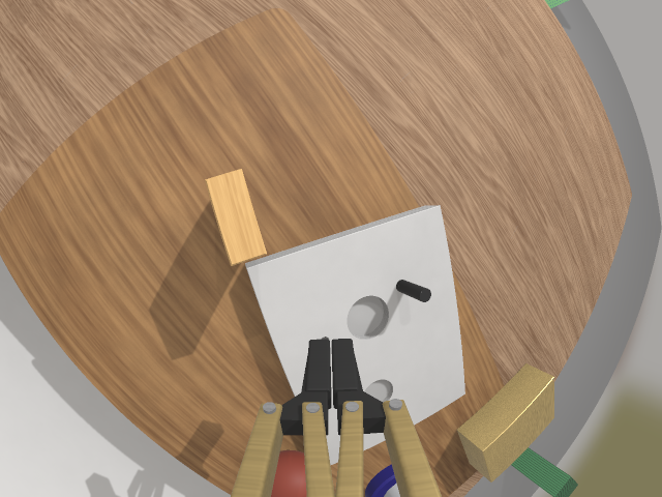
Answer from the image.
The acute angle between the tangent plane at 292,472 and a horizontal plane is 64 degrees.
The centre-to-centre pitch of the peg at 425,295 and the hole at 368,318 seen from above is 4.0 cm.
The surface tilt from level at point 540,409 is 0 degrees.
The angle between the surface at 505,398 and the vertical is 0 degrees.
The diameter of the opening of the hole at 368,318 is 3.9 cm.
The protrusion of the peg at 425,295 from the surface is 3.6 cm.
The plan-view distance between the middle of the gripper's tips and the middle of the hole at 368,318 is 6.9 cm.
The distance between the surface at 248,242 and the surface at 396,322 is 16.3 cm.
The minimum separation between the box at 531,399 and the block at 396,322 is 8.2 cm.
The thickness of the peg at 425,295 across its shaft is 1.1 cm.
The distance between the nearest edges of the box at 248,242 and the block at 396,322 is 1.5 cm.
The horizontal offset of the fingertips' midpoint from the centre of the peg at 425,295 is 9.5 cm.
